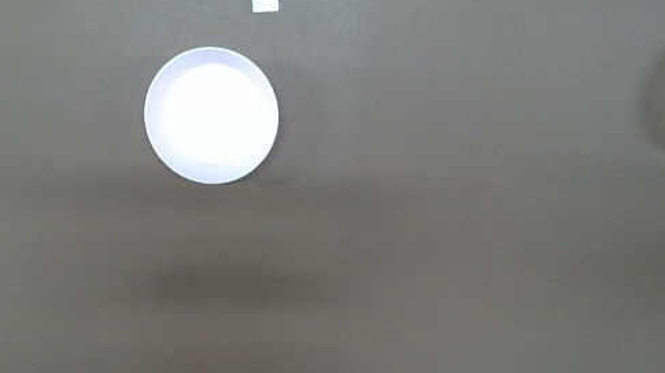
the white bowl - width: 12.8cm
